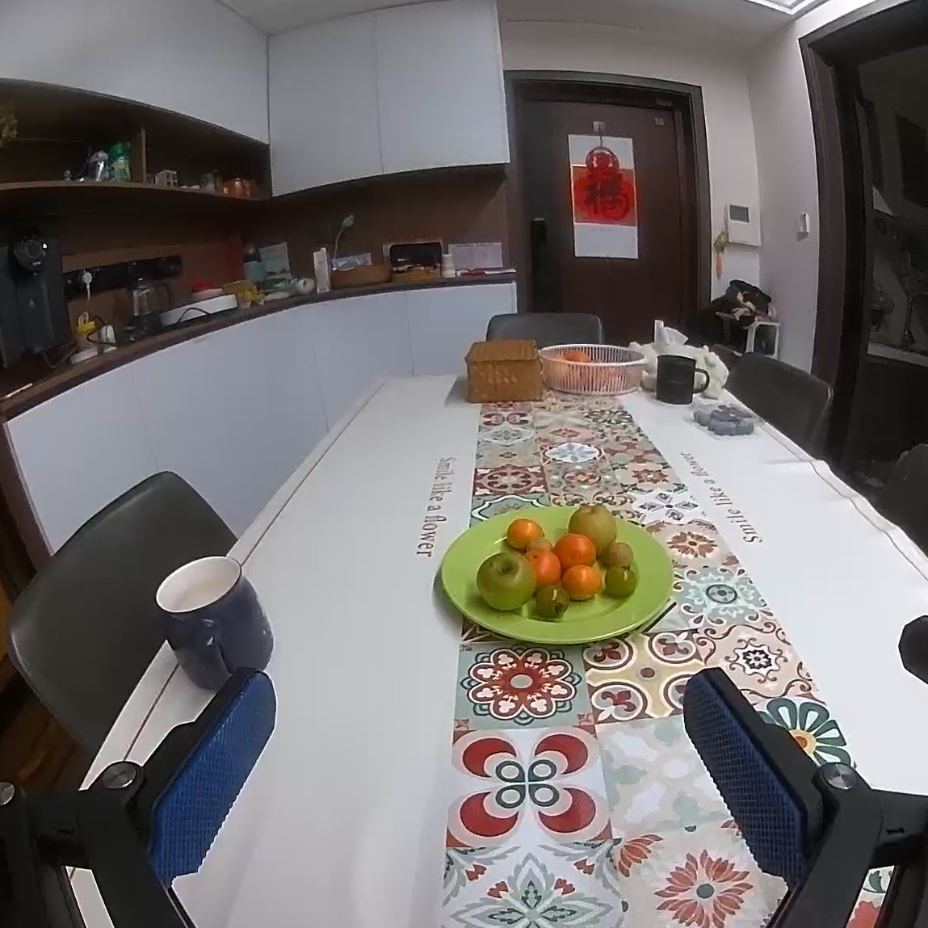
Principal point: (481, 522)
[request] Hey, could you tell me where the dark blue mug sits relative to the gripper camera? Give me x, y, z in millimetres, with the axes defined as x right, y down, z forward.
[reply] -199, 65, 331
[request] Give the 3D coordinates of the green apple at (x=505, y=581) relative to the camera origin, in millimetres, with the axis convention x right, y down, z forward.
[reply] 21, 41, 400
